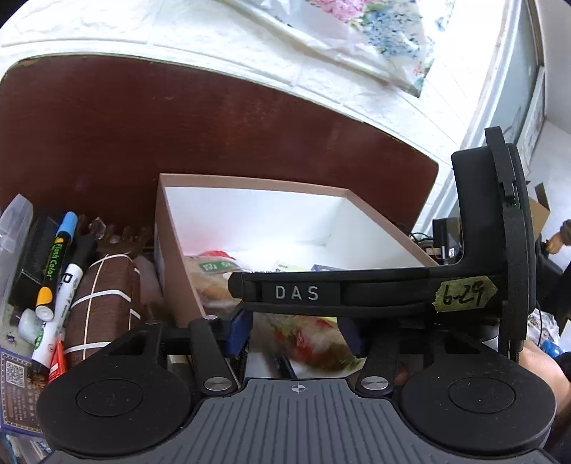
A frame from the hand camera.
[request] Depth of pixel <136, 224> minus depth of pixel <117, 174>?
Options: 2.2 cm | 1.2 cm | 4.1 cm | 7.4 cm
[reply] 4.1 cm
[request] What's the distance to pixel <335, 435> from the camera position?
Options: 6.4 cm | 1.9 cm | 2.9 cm | 4.3 cm
[reply] 4.3 cm
[request] Depth comparison between pixel <240, 210> and pixel <490, 353>: which is farther?
Options: pixel <490, 353> | pixel <240, 210>
[reply] pixel <240, 210>
[request] Depth estimate for pixel <187, 34>, please.
Options: 35.0 cm | 20.4 cm
[reply] 20.4 cm
[request] What's the distance from my viewpoint to pixel <270, 112>?
Options: 29.9 cm | 49.6 cm | 82.2 cm
[reply] 29.9 cm
